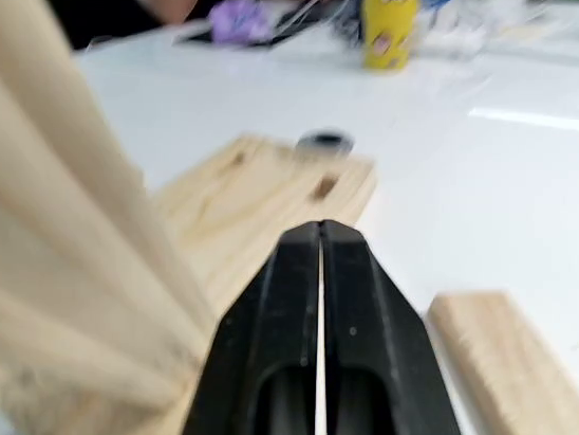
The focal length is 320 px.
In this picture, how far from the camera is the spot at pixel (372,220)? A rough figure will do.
9 inches.

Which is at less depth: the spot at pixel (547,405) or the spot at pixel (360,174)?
I'd say the spot at pixel (547,405).

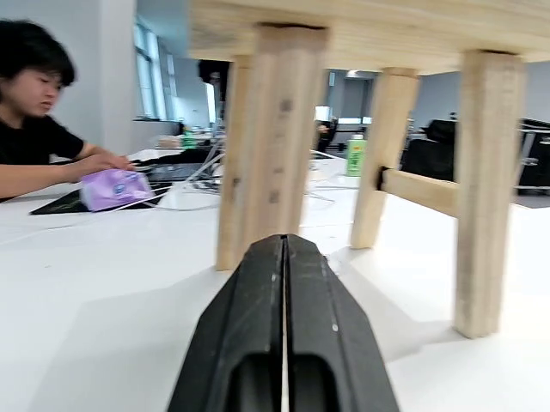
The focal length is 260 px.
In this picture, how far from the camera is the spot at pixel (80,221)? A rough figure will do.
19 inches.

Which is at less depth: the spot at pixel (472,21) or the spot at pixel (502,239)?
I'd say the spot at pixel (472,21).

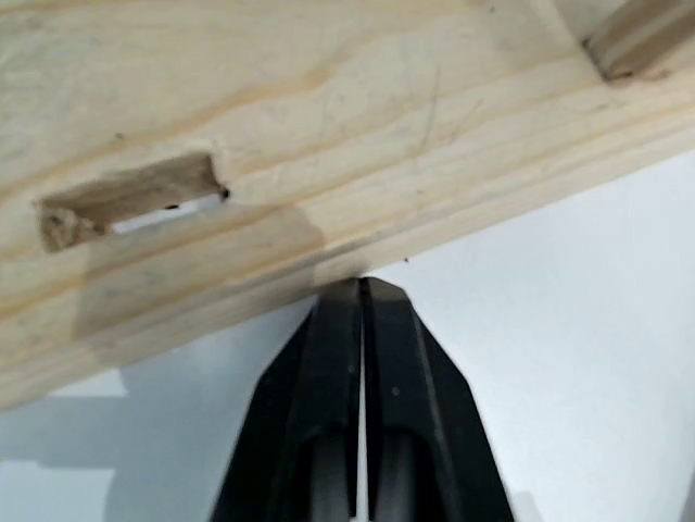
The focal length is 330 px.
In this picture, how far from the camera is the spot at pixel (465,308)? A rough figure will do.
4 inches.

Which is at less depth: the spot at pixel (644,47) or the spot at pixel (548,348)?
I'd say the spot at pixel (644,47).

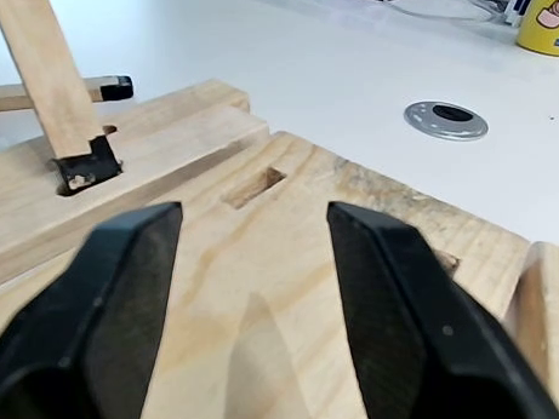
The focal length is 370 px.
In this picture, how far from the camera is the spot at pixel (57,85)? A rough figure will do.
6 inches.

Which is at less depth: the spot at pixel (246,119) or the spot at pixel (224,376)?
I'd say the spot at pixel (224,376).

